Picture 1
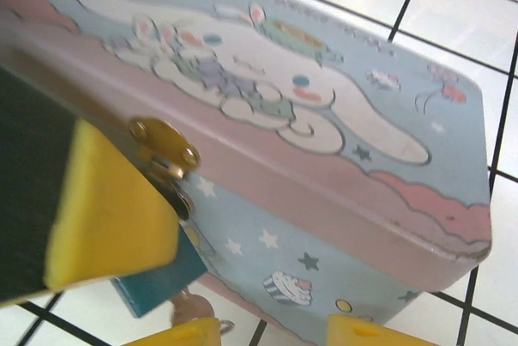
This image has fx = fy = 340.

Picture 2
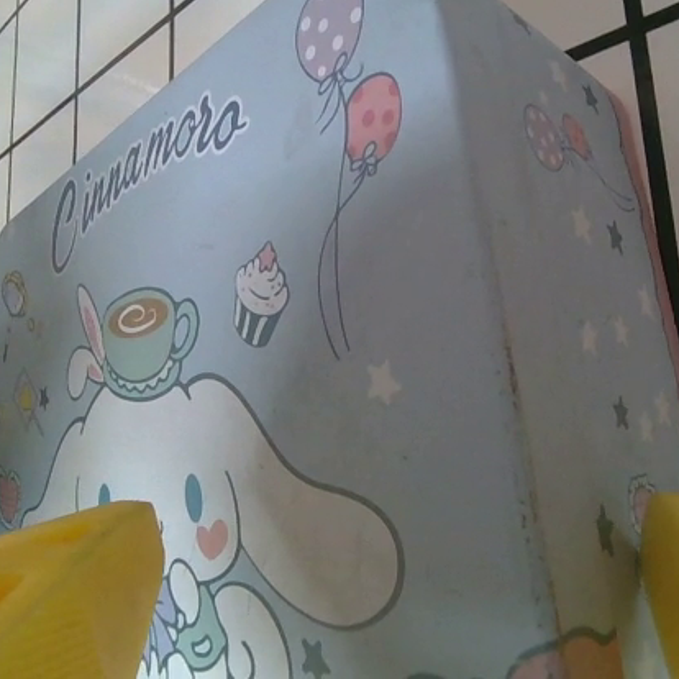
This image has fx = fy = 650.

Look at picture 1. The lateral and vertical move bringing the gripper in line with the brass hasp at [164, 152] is 0.030 m left and 0.045 m up.
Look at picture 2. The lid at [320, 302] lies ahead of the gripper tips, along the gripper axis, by 0.016 m.
